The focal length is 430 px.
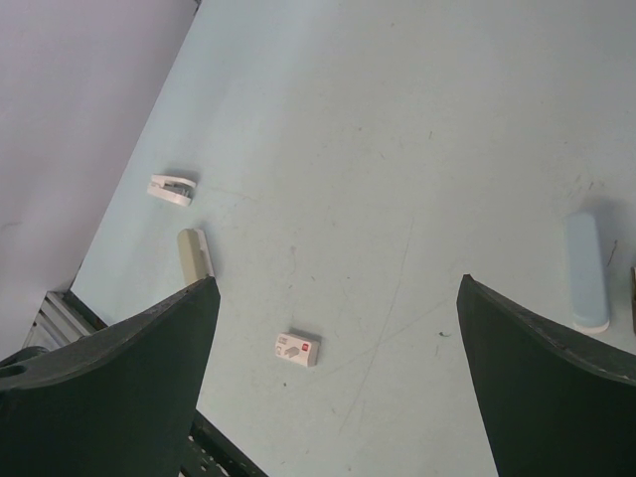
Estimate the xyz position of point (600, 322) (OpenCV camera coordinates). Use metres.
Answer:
(0.229, 0.068, 0.332)

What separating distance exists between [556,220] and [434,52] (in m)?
0.275

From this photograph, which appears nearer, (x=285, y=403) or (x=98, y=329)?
(x=285, y=403)

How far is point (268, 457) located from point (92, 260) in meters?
0.567

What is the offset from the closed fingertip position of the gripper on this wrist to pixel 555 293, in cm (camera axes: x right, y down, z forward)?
(22.3, 3.6, 25.2)

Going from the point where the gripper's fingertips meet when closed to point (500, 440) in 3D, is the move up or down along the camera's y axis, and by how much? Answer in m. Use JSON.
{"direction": "down", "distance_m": 0.036}

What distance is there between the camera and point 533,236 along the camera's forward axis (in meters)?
0.426

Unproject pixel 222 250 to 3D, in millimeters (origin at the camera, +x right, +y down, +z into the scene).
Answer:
(-148, 19, 676)

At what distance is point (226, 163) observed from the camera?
0.726 meters

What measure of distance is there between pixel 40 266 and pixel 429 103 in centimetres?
84.3

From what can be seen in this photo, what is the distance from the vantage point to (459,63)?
0.524 meters

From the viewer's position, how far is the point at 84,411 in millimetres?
73

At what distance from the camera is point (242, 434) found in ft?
1.855

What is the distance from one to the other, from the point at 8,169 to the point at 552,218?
2.985ft

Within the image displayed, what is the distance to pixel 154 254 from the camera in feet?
2.527

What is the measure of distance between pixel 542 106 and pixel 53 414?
510 mm

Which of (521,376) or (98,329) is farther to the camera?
(98,329)

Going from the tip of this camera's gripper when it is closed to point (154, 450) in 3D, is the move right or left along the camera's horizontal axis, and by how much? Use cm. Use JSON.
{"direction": "left", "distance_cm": 4.4}

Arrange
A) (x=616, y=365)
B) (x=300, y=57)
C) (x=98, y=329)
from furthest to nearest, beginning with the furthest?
(x=98, y=329) → (x=300, y=57) → (x=616, y=365)

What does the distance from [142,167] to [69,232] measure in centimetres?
23.2

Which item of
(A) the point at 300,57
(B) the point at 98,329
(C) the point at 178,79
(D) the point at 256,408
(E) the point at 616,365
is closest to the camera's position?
(E) the point at 616,365

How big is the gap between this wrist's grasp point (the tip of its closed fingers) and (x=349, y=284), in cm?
38.7

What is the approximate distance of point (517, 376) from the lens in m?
0.097

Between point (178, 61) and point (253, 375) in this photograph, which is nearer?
point (253, 375)

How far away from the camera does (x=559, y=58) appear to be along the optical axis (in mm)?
455

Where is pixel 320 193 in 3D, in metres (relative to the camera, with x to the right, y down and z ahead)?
(0.004, -0.063, 0.596)

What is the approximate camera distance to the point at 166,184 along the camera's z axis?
2.510 ft
